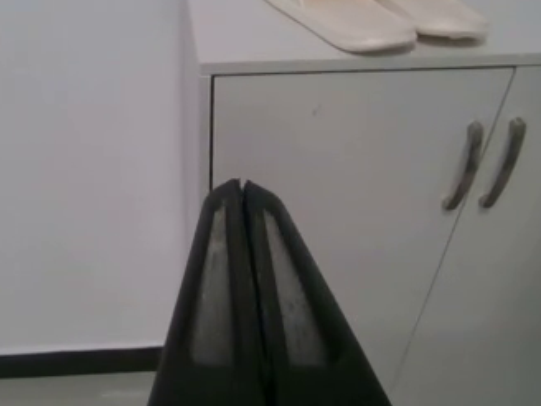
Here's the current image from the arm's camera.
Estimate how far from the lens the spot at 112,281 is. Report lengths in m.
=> 0.786 m, roughly.
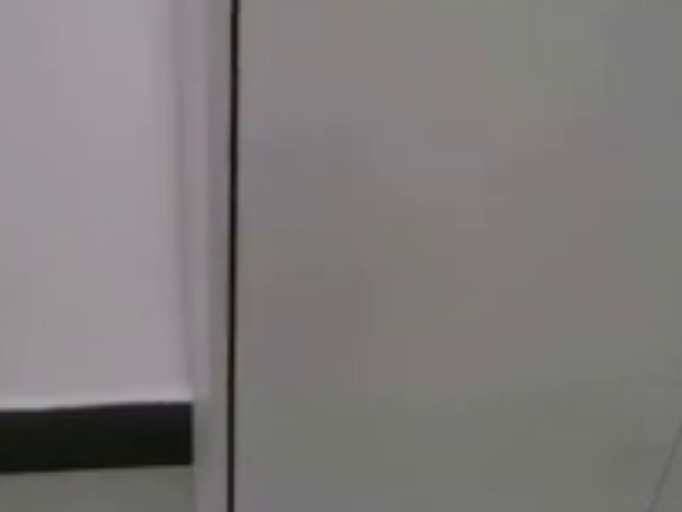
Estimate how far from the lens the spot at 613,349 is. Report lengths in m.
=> 0.502 m, roughly.
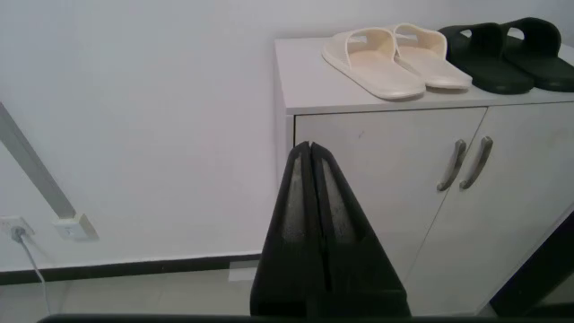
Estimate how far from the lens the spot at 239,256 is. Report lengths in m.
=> 0.850 m, roughly.
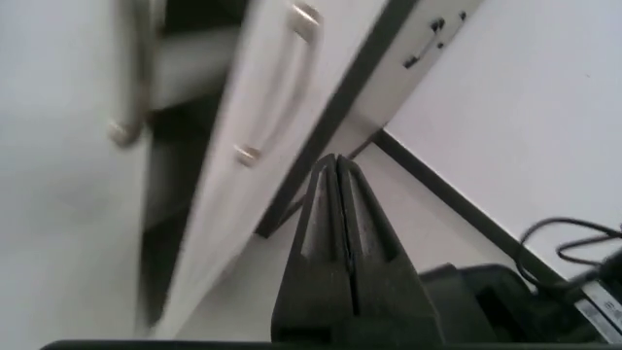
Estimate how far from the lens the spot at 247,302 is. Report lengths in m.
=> 0.700 m, roughly.
